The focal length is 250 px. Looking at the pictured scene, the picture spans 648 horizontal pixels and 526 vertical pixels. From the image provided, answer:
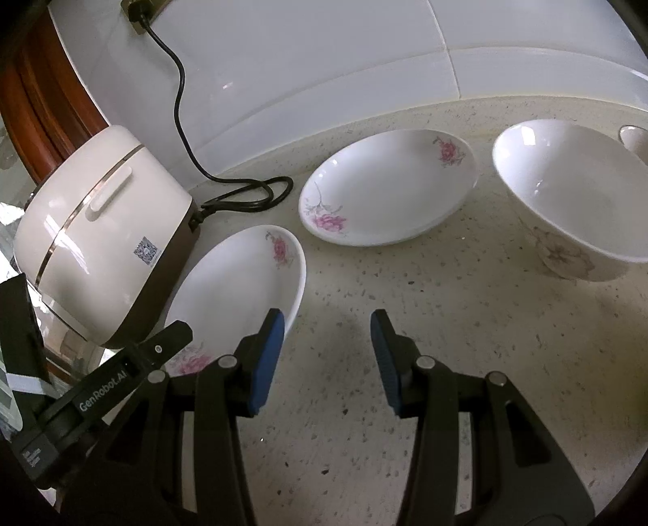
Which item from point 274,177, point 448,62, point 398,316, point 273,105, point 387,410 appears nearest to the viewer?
point 387,410

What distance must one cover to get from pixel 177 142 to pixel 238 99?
5.77 inches

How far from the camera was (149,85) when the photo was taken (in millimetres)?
238

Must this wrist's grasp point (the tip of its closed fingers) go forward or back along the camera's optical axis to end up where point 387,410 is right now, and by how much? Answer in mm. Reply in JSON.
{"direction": "back", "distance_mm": 24}

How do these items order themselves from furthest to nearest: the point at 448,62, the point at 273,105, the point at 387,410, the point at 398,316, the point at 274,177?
the point at 274,177, the point at 273,105, the point at 448,62, the point at 398,316, the point at 387,410

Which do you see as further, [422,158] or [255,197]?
[255,197]

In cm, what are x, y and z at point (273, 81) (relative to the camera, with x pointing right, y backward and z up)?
(-6.2, -23.4, 20.9)

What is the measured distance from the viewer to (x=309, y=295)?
0.578 ft

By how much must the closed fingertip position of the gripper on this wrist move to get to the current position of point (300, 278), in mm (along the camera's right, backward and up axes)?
(-16, -21, 24)

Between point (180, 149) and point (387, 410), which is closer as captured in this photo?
point (387, 410)

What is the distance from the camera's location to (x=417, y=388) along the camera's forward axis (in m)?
0.070

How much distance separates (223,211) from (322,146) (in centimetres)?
16.8

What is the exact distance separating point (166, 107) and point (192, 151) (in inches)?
3.66

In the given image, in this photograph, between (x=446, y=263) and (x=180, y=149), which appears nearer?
(x=446, y=263)

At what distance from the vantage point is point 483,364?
96 millimetres

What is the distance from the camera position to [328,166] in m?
0.232

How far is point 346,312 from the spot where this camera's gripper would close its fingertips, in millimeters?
28

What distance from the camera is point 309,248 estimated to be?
0.685 feet

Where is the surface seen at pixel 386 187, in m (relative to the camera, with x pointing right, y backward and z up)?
(0.055, -0.211, 0.062)

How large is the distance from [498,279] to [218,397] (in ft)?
0.484

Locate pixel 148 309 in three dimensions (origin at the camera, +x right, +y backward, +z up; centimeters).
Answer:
(-20.9, -23.4, -6.2)

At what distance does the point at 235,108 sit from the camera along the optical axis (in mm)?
269

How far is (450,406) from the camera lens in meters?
0.055

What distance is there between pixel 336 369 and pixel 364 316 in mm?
36

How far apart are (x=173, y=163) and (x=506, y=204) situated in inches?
18.82

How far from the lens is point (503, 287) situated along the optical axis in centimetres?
11.3

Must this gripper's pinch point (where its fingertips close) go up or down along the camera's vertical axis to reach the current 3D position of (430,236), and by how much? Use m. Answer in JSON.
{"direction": "up", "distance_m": 0.051}
